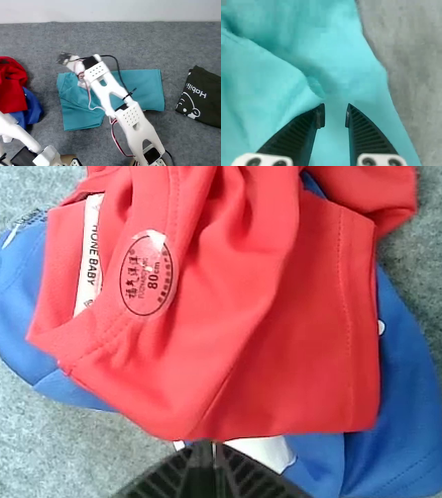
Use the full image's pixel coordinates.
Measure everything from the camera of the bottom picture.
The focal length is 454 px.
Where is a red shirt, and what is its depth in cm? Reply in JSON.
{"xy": [241, 282], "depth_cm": 18.0}
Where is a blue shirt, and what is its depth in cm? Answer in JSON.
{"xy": [392, 434], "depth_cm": 23.1}
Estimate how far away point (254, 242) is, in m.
0.188
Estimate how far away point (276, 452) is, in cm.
23.6
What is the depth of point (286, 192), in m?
0.189
